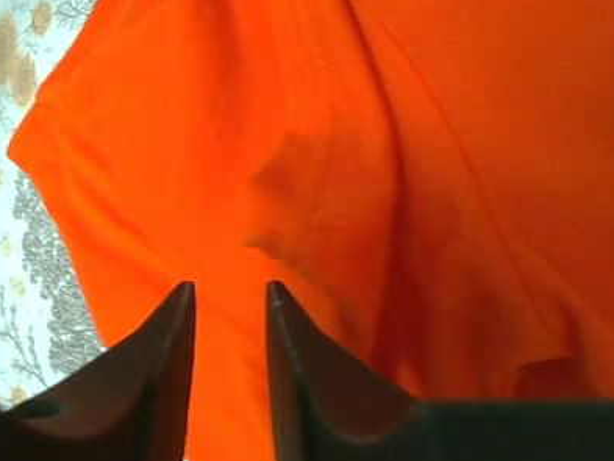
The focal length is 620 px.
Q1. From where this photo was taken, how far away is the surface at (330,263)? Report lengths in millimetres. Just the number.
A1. 177

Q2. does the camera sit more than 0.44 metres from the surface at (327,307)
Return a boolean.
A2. False

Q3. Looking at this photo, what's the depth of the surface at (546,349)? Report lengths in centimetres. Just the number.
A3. 15.0

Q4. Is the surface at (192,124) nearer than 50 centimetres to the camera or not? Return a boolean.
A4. True

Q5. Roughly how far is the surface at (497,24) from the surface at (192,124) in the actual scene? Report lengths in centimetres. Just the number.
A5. 11.3

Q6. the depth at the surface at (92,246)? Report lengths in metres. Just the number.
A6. 0.260

